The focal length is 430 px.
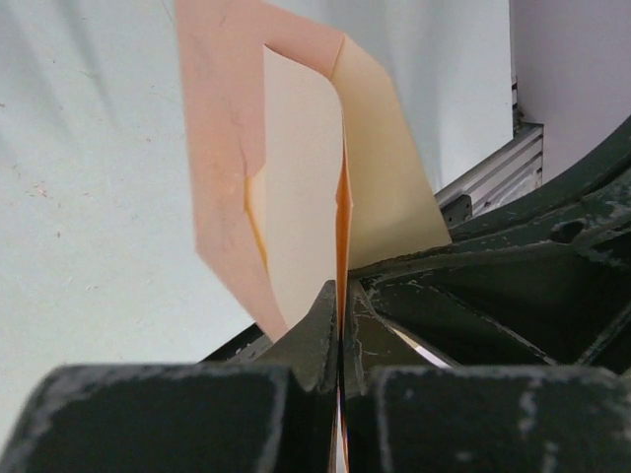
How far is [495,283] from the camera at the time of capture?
13.1 cm

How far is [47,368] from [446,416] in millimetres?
356

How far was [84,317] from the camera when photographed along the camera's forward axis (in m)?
0.321

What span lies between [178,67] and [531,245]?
281mm

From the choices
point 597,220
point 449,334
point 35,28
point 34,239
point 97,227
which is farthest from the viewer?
point 97,227

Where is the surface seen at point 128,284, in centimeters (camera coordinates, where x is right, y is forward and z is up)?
(-14.1, 33.3, -3.6)

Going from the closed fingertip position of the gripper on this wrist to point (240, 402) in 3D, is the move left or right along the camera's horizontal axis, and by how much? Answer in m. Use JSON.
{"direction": "left", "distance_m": 0.016}

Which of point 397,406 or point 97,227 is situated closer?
point 397,406

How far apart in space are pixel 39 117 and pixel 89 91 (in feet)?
0.109

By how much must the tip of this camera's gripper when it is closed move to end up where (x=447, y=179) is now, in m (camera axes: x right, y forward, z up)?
(0.162, 0.394, 0.093)

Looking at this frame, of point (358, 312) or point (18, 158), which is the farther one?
point (18, 158)

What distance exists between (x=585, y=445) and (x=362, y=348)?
0.059m

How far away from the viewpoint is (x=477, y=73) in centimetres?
52.1

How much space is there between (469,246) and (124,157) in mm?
260

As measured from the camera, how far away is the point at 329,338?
0.093 m

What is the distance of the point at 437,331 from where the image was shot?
0.145 m

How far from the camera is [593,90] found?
569 millimetres

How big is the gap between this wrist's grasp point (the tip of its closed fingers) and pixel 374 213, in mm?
30

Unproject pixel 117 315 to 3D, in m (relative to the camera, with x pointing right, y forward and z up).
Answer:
(-0.150, 0.334, -0.061)

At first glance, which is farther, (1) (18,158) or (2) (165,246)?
(2) (165,246)

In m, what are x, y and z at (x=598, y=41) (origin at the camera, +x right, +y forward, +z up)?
(0.377, 0.532, 0.259)

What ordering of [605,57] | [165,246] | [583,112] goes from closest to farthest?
[165,246] < [605,57] < [583,112]

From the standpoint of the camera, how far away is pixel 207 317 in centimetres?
38.2

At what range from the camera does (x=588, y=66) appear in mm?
558

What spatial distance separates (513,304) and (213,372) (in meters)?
0.122

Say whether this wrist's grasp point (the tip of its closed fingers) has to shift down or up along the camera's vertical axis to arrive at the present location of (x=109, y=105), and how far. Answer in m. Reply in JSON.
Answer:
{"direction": "up", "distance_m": 0.107}

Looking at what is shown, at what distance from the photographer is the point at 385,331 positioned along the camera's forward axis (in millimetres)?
96
